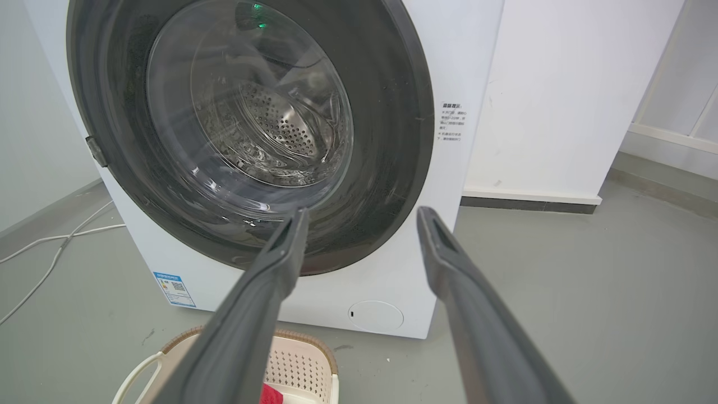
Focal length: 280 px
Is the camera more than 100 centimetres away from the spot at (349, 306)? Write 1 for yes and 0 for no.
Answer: 0
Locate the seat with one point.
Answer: Not in the image
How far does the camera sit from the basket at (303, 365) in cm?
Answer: 49.5
